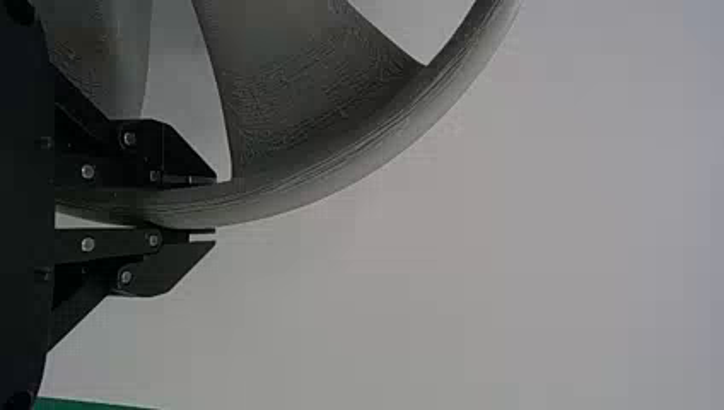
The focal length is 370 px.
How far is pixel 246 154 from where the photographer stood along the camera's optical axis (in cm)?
13.8

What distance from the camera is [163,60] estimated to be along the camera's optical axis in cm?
26.1

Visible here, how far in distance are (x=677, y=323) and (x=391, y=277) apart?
8.04 inches

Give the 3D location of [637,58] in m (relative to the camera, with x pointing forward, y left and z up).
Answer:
(0.258, -0.194, 0.106)

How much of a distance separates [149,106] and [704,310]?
1.376 feet

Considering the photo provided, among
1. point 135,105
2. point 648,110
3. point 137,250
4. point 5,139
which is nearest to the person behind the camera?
point 5,139

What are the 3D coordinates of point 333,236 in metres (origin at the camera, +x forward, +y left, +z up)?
(0.261, 0.021, -0.020)

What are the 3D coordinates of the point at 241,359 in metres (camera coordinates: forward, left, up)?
(0.262, 0.087, -0.108)

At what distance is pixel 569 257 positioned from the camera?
0.849ft

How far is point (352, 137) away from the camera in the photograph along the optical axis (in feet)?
0.38

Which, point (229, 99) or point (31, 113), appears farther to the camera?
point (229, 99)

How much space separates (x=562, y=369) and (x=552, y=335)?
0.03 metres

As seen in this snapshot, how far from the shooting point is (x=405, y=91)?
0.380ft

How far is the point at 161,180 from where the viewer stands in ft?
0.40

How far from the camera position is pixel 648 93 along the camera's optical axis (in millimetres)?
258

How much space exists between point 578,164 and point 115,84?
0.909 feet

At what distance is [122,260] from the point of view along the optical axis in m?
0.11

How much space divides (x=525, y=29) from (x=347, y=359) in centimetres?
26.6

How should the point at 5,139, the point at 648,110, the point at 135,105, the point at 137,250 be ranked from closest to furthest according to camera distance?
1. the point at 5,139
2. the point at 137,250
3. the point at 135,105
4. the point at 648,110

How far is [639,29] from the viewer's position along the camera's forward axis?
0.26 metres

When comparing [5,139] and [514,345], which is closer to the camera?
[5,139]

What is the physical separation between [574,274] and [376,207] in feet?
0.48
